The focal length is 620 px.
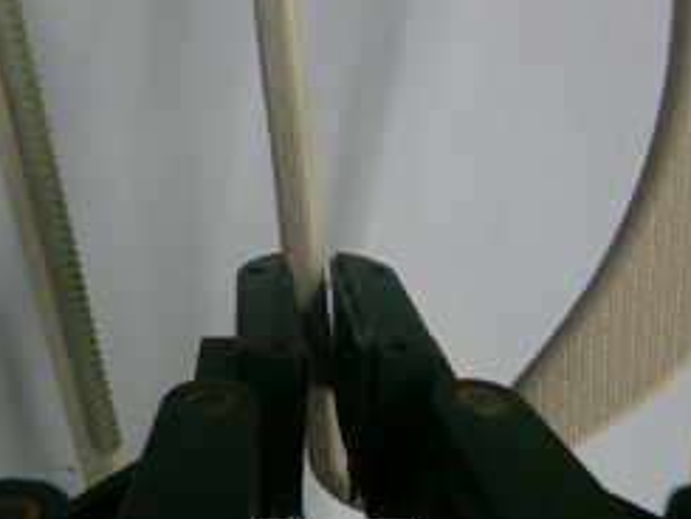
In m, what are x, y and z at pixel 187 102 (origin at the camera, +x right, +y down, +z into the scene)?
(-0.043, -0.043, 0.163)

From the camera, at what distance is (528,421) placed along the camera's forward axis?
66 mm

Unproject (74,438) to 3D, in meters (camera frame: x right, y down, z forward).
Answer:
(-0.067, 0.044, 0.143)

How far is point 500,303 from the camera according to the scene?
0.847ft

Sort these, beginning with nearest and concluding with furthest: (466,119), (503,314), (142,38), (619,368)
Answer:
1. (619,368)
2. (142,38)
3. (466,119)
4. (503,314)

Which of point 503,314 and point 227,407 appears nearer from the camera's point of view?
point 227,407

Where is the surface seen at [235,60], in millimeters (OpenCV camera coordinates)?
(-31, -56, 171)

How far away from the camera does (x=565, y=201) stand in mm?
279

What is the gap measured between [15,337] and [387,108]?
13.5cm

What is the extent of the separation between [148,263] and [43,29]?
0.063 meters

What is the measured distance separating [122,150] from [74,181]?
1.5 centimetres

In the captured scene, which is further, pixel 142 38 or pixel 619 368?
pixel 142 38

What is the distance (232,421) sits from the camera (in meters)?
0.061

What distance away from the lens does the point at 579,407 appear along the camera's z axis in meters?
0.087

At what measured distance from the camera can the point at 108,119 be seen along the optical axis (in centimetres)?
15.0

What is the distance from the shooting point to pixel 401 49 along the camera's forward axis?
0.210 m

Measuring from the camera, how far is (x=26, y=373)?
14.2 cm

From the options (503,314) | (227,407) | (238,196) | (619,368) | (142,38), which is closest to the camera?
(227,407)

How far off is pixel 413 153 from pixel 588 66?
10.9cm

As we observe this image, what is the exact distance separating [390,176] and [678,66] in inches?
5.43

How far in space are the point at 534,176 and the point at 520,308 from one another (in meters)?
0.055

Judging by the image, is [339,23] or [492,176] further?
[492,176]

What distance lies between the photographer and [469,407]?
6.7 cm
